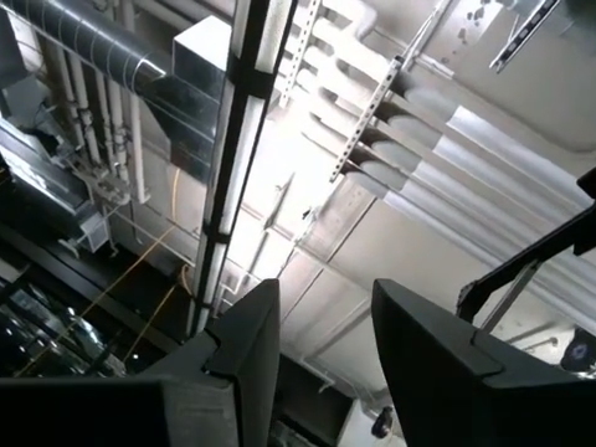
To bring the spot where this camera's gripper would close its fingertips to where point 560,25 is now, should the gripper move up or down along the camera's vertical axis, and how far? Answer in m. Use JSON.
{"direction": "up", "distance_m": 0.619}

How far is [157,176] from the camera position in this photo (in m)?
3.60

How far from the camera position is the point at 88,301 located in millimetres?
4497

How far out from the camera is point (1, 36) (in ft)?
10.58

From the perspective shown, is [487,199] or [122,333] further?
[122,333]

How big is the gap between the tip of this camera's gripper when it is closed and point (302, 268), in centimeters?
279.1

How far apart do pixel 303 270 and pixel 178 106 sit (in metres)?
1.37

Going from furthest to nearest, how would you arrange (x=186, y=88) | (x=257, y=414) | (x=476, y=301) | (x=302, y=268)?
(x=302, y=268), (x=186, y=88), (x=476, y=301), (x=257, y=414)

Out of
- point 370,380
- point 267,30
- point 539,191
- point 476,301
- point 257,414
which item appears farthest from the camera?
point 370,380

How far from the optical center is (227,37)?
80.36 inches

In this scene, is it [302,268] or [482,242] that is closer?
[482,242]

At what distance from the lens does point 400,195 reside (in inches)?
71.49

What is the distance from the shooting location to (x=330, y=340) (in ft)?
10.75

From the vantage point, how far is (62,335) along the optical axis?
4.31 m

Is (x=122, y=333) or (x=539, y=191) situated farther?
(x=122, y=333)

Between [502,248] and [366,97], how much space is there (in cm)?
89.5

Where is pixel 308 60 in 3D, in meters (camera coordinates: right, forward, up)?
(0.044, 1.724, 0.698)

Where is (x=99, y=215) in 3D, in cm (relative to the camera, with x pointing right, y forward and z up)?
(-216.9, 437.3, 8.9)

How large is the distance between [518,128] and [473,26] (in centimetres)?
41.6

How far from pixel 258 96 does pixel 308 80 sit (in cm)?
28.7

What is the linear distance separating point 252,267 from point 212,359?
314.6 cm

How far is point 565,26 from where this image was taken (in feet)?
3.96

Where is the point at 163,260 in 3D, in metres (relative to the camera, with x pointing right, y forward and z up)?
(-1.523, 4.526, -0.413)

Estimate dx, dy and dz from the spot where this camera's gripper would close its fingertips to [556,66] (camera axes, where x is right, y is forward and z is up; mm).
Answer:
(867, 1250, 553)

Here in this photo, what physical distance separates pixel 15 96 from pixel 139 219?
1.55 meters

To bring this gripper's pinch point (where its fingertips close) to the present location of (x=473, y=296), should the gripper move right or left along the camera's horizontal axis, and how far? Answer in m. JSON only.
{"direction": "right", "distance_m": 0.383}

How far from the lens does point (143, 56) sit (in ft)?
7.53
